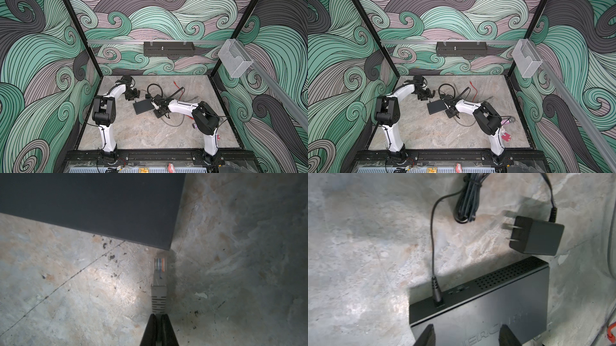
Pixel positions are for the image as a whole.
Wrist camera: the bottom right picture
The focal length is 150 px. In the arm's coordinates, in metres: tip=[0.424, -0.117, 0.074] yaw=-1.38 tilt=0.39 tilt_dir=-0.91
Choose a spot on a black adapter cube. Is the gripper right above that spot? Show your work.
Black adapter cube: pixel (538, 236)
Spot straight below the gripper: (443, 281)
Error right in the image ≈ 0.094 m
Error up in the image ≈ 0.044 m
Image right, in the arm's axes = (cos(yaw), sin(yaw)) = (cos(-1.38), sin(-1.38)) = (0.190, -0.982)
Image up, in the arm's axes = (-sin(yaw), cos(yaw)) = (0.982, 0.190)
Move = error right · image right + error up · image up = 0.094 · (0.190, -0.982) + 0.044 · (0.982, 0.190) = (0.061, -0.084) m
Goal = tip + move = (0.424, -0.117) + (0.061, -0.084) = (0.485, -0.201) m
Distance to move = √(0.061² + (-0.084)²) = 0.104 m
Lined up (within 0.02 m)? 0.104 ≥ 0.02, so no
